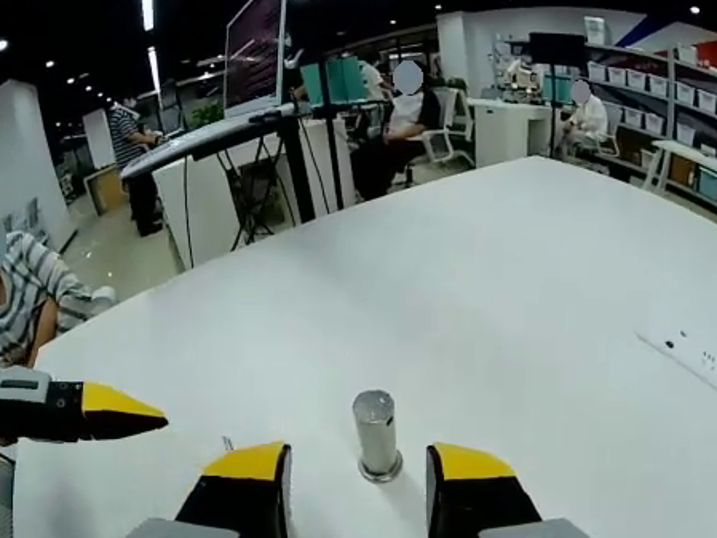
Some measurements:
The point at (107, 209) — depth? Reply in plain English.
Estimated at 3.9 meters.

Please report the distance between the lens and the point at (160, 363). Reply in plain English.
The point at (160, 363) sits about 0.3 meters away.

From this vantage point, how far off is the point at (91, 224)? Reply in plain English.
Maybe 3.8 meters.

